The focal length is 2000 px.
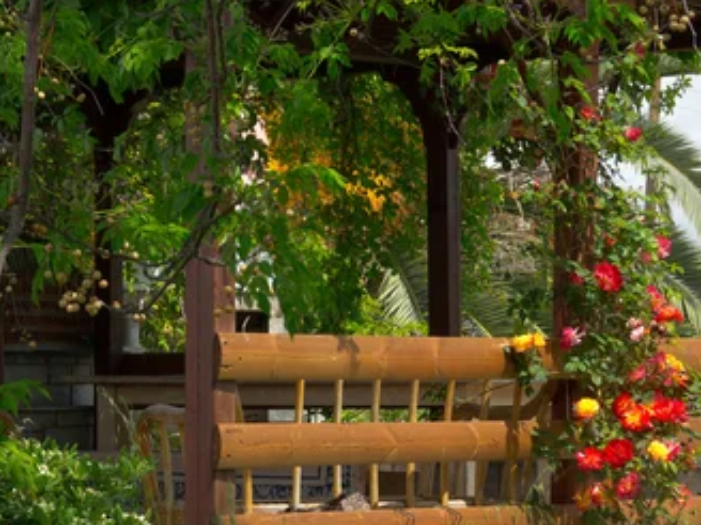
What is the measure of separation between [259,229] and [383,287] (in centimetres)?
1255

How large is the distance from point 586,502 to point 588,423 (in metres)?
0.31

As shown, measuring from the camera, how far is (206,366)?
276 inches

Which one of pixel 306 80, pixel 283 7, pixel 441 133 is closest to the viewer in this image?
pixel 306 80

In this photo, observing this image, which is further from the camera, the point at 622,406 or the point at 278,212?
the point at 622,406

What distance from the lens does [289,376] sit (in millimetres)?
7188

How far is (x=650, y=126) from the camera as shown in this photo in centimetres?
1901

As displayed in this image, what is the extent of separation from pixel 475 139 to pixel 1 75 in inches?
144

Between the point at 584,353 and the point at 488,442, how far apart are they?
1.78ft

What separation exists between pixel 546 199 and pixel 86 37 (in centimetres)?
195

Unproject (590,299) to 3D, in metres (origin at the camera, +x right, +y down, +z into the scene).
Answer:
(0.94, 0.15, 7.91)

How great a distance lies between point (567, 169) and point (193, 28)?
3442 mm

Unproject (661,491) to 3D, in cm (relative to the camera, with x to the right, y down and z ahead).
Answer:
(120, 89, 777)

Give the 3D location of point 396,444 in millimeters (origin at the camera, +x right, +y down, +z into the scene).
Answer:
(171, 680, 7440)

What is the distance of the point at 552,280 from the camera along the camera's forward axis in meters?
8.10

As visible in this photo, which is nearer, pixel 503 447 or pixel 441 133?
pixel 503 447

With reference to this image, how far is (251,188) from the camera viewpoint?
14.5 feet

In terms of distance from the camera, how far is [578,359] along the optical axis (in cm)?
787

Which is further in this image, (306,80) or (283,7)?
(283,7)

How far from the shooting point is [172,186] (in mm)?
5606

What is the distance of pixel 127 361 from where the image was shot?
1181 centimetres

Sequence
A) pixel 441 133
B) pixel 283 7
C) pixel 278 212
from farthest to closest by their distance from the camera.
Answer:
1. pixel 441 133
2. pixel 283 7
3. pixel 278 212

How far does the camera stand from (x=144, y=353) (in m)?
11.9
